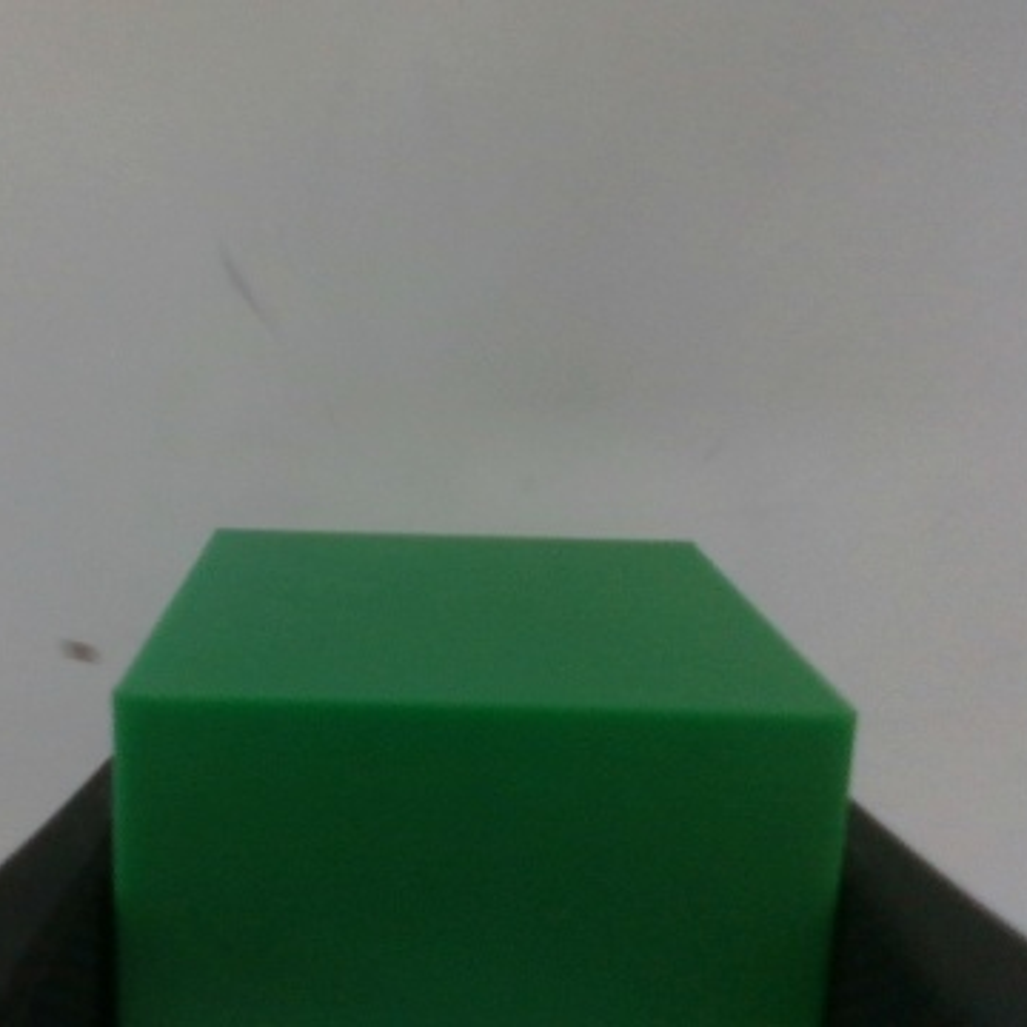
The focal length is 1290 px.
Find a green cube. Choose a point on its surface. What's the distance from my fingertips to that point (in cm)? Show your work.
Where the fingertips would meet: at (452, 857), depth ≈ 11.9 cm
Green cube: at (483, 743), depth ≈ 9.3 cm
Ahead = object depth - fingertip depth = 9.3 - 11.9 = -2.6 cm
Right of the fingertips ≈ 0.1 cm
Down from the fingertips ≈ -1.5 cm
Straight-line distance = sqrt(ahead^2 + right^2 + down^2) = sqrt((-2.6)^2 + 0.1^2 + (-1.5)^2) = 3.0 cm
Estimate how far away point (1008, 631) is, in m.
0.20
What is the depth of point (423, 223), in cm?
19.6
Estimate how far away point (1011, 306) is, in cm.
19.8
